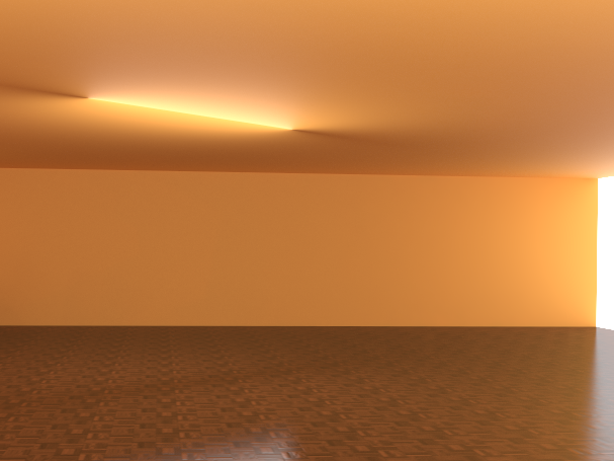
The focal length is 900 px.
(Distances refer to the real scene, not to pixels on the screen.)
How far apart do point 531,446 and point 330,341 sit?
444 centimetres

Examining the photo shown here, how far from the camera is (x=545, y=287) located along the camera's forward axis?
10.6m

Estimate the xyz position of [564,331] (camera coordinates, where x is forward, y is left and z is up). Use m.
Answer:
(9.90, -2.78, -1.10)

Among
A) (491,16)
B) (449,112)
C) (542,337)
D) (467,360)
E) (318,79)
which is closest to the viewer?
(491,16)

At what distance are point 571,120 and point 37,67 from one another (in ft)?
11.3

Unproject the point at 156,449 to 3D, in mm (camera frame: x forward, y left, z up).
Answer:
(3780, 644, -935)

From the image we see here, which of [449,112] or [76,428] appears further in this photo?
[449,112]

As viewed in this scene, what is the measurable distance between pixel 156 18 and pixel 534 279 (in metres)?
7.98

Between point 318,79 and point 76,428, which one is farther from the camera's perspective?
point 318,79

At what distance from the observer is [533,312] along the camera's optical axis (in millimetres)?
10525

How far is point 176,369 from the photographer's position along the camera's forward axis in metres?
6.31

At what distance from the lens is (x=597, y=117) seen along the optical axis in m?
5.82

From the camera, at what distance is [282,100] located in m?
5.19

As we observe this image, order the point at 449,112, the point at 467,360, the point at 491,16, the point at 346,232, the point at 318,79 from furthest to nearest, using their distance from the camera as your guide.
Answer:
the point at 346,232, the point at 467,360, the point at 449,112, the point at 318,79, the point at 491,16

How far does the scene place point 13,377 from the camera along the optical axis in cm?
577

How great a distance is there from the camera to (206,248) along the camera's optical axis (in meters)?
9.93

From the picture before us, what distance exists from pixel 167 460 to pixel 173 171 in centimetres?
656

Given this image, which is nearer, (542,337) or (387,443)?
(387,443)

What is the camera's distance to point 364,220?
1022 cm

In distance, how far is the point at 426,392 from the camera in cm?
549

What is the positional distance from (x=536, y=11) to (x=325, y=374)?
349 cm

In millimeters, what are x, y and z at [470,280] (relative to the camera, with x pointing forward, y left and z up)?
(10412, -1867, -571)

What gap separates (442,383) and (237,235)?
14.8ft
